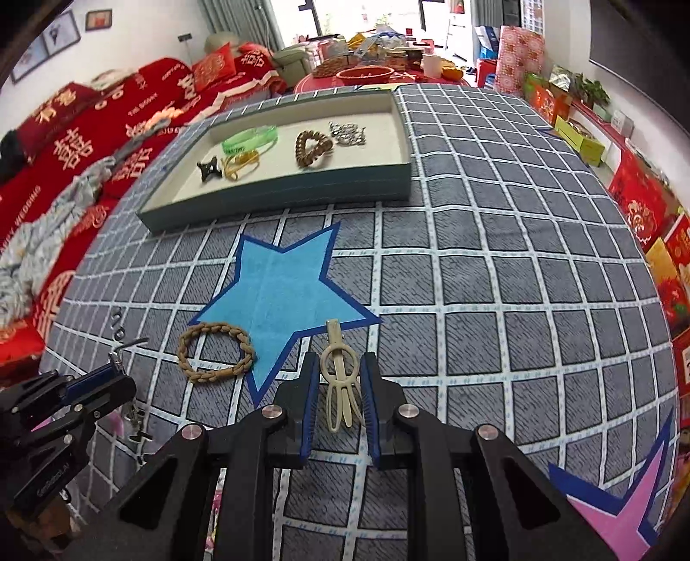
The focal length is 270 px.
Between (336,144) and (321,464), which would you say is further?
(336,144)

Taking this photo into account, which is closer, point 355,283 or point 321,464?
point 321,464

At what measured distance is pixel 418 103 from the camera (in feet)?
1.02

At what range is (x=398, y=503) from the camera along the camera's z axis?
3.93 inches

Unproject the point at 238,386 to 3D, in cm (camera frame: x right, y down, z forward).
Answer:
(-6.1, 5.6, 14.8)

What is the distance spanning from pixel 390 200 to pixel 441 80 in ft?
3.06

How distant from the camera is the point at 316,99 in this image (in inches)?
11.66

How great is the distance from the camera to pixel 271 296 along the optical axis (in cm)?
17.7

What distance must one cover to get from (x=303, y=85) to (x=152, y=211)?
1002 millimetres

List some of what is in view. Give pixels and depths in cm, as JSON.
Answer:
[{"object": "cream hair clip", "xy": [339, 379], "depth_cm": 12.2}]

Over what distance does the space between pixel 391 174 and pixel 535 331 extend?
14.7cm

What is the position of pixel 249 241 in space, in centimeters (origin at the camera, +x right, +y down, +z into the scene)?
(-7.4, -4.5, 20.9)

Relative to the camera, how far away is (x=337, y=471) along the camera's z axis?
0.12m

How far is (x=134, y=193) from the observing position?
0.35m

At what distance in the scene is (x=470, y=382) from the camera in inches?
4.94

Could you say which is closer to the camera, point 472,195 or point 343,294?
point 343,294

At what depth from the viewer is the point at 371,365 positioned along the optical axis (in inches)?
4.02

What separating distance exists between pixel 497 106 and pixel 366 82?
1.529 feet
